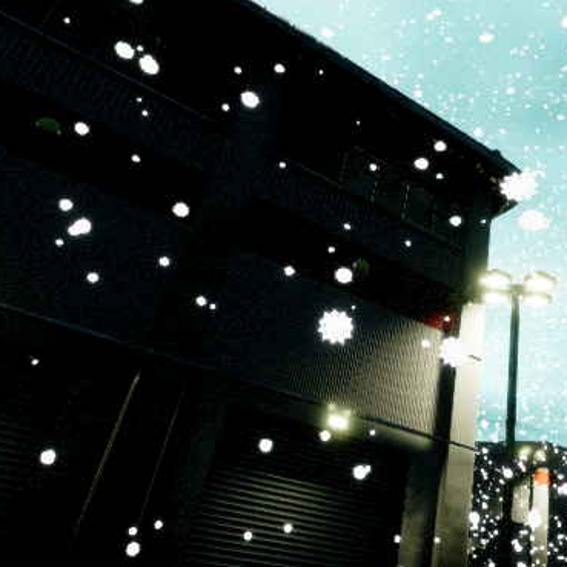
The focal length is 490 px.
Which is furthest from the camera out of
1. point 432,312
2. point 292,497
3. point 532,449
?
point 532,449

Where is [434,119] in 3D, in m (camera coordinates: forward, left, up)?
(14.26, -4.66, 5.04)

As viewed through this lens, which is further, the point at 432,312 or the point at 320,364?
the point at 432,312

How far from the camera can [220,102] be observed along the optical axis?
1314 centimetres

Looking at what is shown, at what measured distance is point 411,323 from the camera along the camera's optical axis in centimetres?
1360

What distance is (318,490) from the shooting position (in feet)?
38.4

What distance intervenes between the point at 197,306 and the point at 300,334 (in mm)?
2610

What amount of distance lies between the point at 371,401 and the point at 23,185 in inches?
359

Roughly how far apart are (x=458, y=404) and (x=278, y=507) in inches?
218

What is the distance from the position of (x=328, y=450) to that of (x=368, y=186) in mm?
7482

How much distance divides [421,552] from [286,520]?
358cm

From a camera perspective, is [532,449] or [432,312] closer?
[432,312]

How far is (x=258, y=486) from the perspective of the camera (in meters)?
11.2

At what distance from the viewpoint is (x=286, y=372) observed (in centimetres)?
1179

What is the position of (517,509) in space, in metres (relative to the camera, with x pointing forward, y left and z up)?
(40.55, -20.08, -19.17)

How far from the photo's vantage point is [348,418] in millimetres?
12090

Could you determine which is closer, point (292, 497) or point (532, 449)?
point (292, 497)

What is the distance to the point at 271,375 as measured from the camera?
11.6 metres

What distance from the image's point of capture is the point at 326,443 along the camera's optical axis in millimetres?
12095

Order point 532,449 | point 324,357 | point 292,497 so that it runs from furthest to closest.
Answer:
point 532,449 > point 324,357 > point 292,497

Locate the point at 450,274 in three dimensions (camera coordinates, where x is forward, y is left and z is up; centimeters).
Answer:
(1469, -528, 30)

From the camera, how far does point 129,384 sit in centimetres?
1044

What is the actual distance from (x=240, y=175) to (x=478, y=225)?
816 cm
